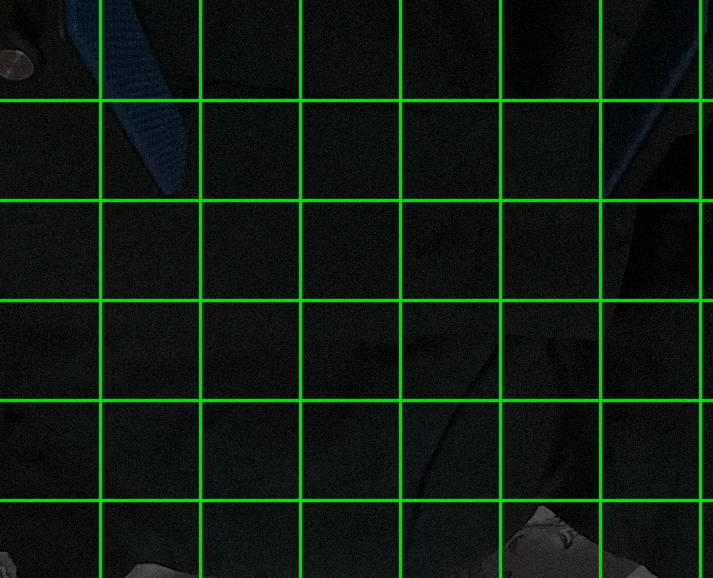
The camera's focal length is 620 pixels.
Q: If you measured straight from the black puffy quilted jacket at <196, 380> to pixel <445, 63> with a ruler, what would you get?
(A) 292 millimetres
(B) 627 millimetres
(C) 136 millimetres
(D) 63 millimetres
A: C
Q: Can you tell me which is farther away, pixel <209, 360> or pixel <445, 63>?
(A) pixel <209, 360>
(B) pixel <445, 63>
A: A
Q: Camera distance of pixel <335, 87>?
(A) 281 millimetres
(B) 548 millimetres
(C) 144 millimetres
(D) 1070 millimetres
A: C
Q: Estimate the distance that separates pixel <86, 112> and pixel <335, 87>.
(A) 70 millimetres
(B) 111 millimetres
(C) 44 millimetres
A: A
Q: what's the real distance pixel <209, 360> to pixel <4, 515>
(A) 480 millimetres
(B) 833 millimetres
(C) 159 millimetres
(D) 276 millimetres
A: C
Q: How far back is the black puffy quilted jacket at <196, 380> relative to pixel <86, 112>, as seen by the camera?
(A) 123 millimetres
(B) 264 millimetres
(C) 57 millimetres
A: A
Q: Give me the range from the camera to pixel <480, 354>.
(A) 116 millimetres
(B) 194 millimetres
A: B
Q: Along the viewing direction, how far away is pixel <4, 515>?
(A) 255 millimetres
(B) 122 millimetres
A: A
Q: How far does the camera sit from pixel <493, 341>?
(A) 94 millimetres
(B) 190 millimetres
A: B
